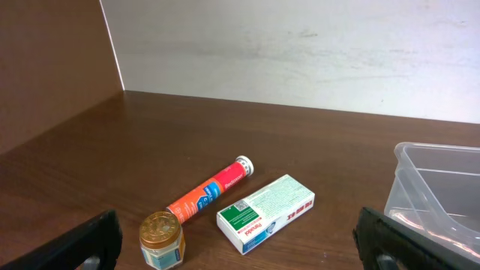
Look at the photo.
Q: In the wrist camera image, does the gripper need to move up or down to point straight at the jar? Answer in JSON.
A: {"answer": "down"}
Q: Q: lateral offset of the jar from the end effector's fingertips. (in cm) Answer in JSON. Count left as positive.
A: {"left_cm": 7.3}
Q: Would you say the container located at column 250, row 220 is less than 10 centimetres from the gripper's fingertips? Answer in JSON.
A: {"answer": false}
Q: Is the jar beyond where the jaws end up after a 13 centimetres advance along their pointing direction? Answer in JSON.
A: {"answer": false}
